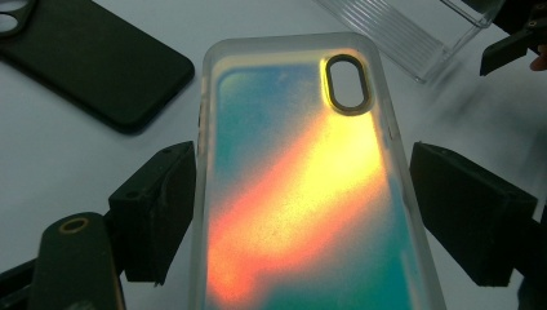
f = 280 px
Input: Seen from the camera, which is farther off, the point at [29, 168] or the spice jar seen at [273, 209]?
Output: not found
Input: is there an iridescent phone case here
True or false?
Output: true
